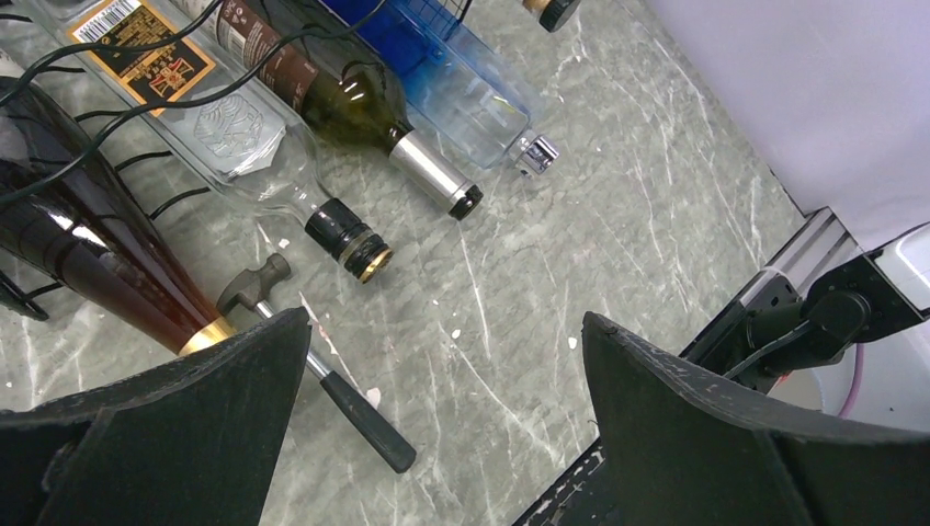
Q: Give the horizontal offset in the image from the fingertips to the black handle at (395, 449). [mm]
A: 39 millimeters left
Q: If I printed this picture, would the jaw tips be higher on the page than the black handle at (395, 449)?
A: yes
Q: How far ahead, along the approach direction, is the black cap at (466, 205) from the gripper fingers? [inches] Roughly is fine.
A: 6 inches
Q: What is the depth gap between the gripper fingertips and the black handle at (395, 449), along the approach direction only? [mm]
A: 20 millimeters
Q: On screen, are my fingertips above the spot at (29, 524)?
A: yes
